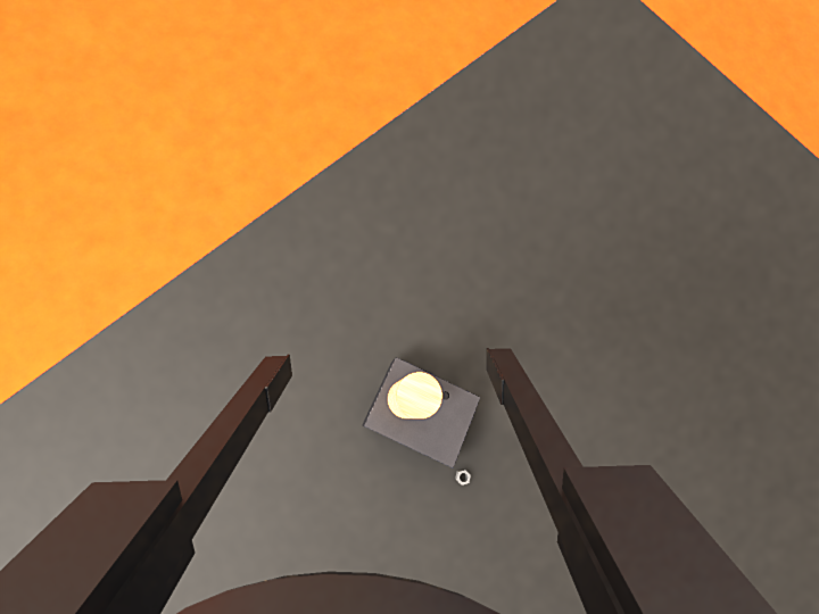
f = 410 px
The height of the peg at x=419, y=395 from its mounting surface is 5.3 cm.
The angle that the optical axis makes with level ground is 73°.
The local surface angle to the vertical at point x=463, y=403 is 90°.
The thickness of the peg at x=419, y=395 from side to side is 2.7 cm.
